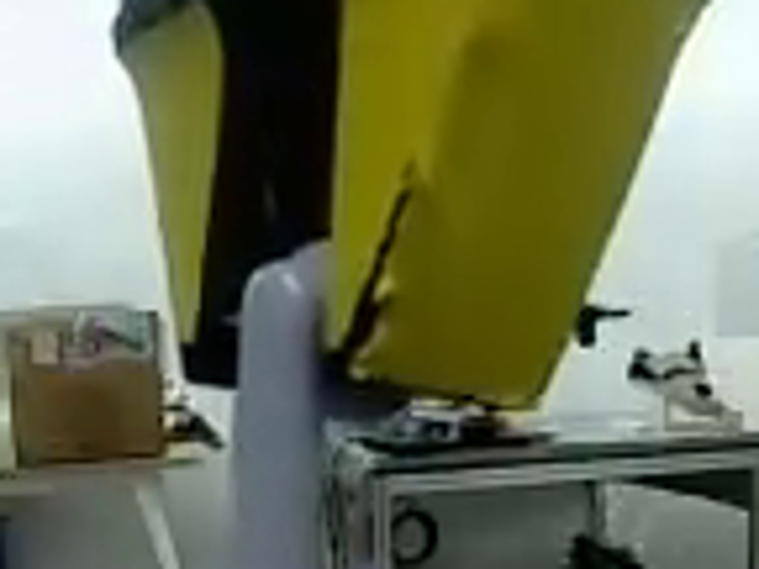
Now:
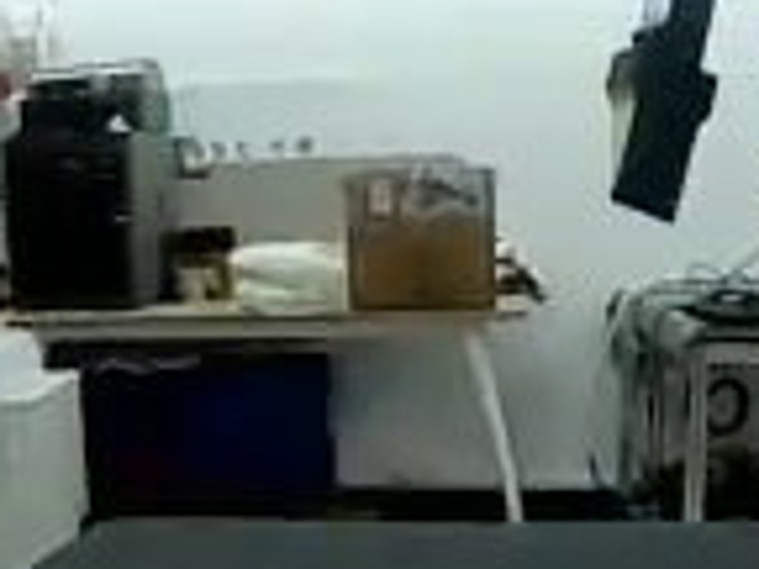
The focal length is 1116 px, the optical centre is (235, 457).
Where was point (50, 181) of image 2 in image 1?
out of view
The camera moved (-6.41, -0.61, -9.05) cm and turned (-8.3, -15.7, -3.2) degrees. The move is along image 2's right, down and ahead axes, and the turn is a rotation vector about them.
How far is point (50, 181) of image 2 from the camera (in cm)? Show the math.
Same point in image 1: out of view, so can't triangulate
Estimated depth ~ 284.3 cm
